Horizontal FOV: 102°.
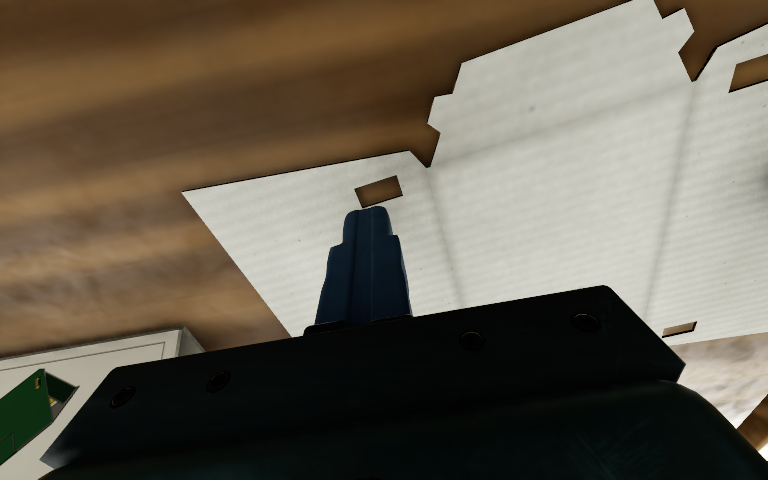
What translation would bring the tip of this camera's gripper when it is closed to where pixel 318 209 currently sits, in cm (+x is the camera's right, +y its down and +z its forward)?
(-3.0, -1.0, 2.1)

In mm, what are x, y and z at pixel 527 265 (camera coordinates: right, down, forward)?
(94, 17, 202)

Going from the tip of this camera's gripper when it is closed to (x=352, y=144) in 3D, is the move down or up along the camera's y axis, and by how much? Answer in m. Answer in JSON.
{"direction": "up", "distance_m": 0.041}

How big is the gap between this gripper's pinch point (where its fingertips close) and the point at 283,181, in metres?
0.053

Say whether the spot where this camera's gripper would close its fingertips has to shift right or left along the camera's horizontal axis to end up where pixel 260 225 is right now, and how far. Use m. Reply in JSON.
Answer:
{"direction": "left", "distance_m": 0.064}

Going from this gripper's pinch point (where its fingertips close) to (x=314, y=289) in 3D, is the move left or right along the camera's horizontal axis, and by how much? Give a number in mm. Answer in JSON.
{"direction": "left", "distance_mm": 39}

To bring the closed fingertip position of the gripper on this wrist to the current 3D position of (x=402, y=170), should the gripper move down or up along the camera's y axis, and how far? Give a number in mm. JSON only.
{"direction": "up", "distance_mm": 30}

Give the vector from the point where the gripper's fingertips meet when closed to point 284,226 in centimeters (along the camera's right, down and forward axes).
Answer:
(-5.0, -0.1, 2.6)

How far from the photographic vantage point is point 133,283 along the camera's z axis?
0.200 metres

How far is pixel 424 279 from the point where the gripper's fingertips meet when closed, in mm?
71

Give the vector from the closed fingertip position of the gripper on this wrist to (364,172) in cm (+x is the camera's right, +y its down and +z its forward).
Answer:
(-0.3, -2.8, 1.0)

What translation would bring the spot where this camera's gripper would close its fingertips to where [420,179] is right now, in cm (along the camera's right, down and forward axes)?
(2.7, -2.5, 1.4)

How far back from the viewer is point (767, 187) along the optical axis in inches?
6.99

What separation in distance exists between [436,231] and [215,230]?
12.8cm

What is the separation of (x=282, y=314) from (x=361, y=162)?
12.4 cm

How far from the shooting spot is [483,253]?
0.195 meters

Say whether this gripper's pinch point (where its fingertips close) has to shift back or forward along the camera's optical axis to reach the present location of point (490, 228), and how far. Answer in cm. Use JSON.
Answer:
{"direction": "forward", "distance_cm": 3.3}

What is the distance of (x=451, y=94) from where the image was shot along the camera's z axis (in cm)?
14.3

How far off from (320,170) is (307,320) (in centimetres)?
11.4

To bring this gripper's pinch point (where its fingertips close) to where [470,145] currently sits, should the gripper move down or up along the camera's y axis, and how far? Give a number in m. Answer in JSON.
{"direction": "up", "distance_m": 0.041}
